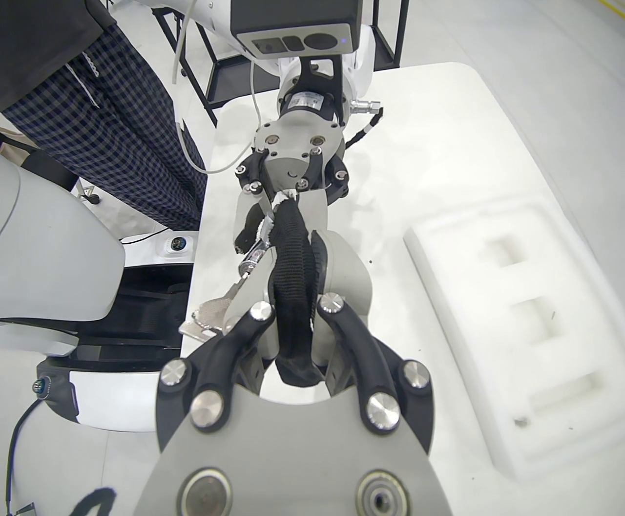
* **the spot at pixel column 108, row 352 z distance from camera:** 66.8 centimetres
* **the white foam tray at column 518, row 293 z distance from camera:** 27.1 centimetres
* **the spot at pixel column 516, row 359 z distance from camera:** 24.3 centimetres
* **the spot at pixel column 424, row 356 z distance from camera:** 28.8 centimetres
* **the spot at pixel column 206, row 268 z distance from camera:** 39.2 centimetres
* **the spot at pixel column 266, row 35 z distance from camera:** 11.5 centimetres
